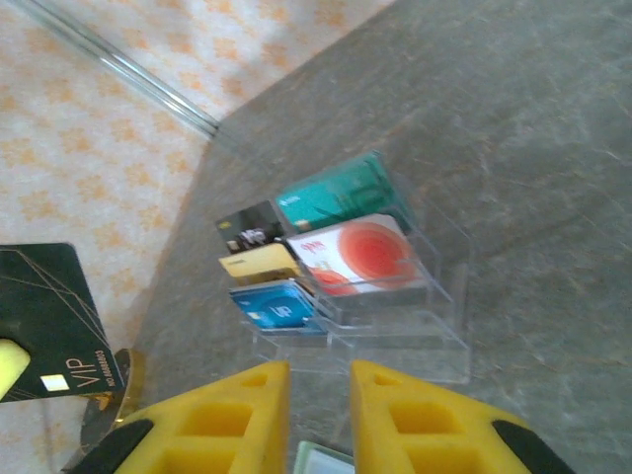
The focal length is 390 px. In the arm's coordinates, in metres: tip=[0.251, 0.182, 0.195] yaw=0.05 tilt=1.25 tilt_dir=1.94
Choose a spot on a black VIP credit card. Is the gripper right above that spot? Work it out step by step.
Black VIP credit card: pixel (49, 316)
Where the gripper would land: (569, 459)
Error right in the picture ≈ -0.101 m
Error up in the picture ≈ 0.036 m
Picture right, in the arm's axes = (cos(yaw), sin(yaw)) = (cos(0.05), sin(0.05)) = (0.999, 0.050)
Picture up, in the arm's axes = (-sin(yaw), cos(yaw)) = (-0.050, 0.999)
Move = error right × picture right + error up × picture up = -0.101 × (0.999, 0.050) + 0.036 × (-0.050, 0.999) = (-0.103, 0.031) m
New position = tip + move = (0.251, 0.182) + (-0.103, 0.031) = (0.148, 0.213) m
Distance to move = √((-0.103)² + 0.031²) = 0.108 m
Lined up (within 0.02 m)? 0.108 ≥ 0.02, so no
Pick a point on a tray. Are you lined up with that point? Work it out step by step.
Tray: pixel (395, 327)
Where the gripper would land: (569, 459)
Error right in the picture ≈ -0.089 m
Error up in the picture ≈ 0.100 m
Picture right, in the arm's axes = (cos(yaw), sin(yaw)) = (cos(0.05), sin(0.05)) = (0.999, 0.050)
Picture up, in the arm's axes = (-sin(yaw), cos(yaw)) = (-0.050, 0.999)
Move = error right × picture right + error up × picture up = -0.089 × (0.999, 0.050) + 0.100 × (-0.050, 0.999) = (-0.094, 0.095) m
New position = tip + move = (0.251, 0.182) + (-0.094, 0.095) = (0.157, 0.277) m
Distance to move = √((-0.094)² + 0.095²) = 0.134 m
Lined up (within 0.02 m)? 0.134 ≥ 0.02, so no
